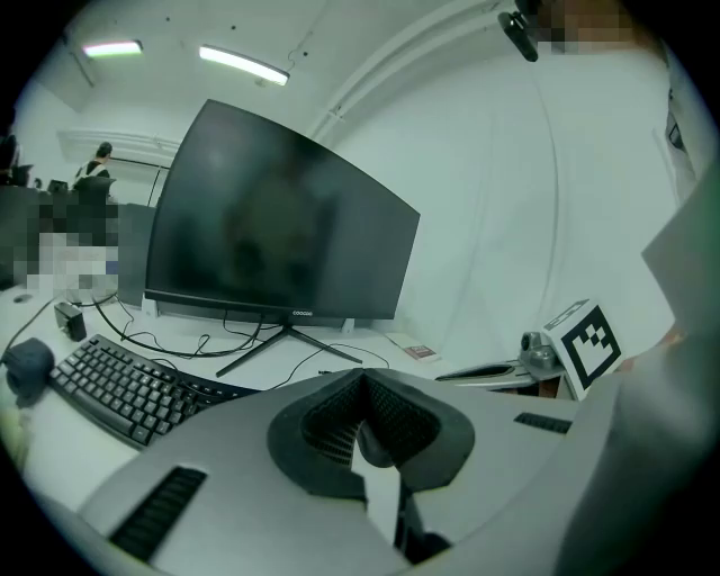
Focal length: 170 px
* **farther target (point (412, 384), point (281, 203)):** point (281, 203)
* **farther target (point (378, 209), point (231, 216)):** point (378, 209)
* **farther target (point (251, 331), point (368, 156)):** point (368, 156)
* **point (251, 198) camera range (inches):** 9.4
